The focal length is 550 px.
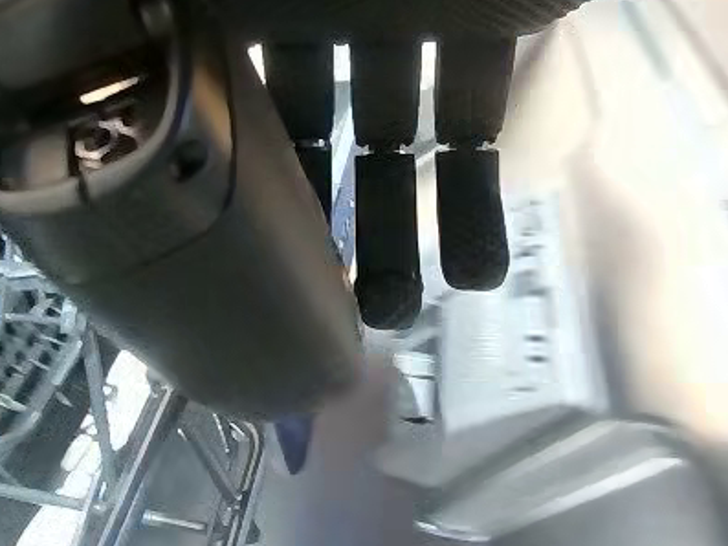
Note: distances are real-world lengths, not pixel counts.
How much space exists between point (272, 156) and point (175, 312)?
0.072 ft

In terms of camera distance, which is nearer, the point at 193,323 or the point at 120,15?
the point at 120,15

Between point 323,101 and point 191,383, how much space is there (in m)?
0.079

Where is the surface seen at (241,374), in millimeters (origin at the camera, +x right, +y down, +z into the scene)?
(-18, 15, 80)

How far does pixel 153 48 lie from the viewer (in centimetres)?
5.0

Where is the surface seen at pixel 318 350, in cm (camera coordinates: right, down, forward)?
(-0.7, 1.2, 8.5)

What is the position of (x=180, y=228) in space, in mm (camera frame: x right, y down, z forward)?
(-19, -5, 56)

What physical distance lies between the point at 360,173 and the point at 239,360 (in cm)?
7.3

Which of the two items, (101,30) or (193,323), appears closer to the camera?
(101,30)

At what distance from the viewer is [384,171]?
0.449ft

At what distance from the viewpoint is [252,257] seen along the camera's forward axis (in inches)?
2.53

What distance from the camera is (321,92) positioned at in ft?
0.424

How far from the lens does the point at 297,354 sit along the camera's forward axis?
8.2 cm

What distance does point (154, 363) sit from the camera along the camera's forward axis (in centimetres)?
7.6

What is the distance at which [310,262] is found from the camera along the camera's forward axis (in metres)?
0.075

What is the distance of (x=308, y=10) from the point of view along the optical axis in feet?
0.209

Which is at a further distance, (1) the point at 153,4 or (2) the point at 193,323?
(2) the point at 193,323

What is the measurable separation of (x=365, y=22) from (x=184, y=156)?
3.3cm

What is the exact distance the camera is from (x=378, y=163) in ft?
0.449

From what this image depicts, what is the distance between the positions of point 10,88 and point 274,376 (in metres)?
0.051

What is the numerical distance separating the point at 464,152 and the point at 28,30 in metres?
0.103
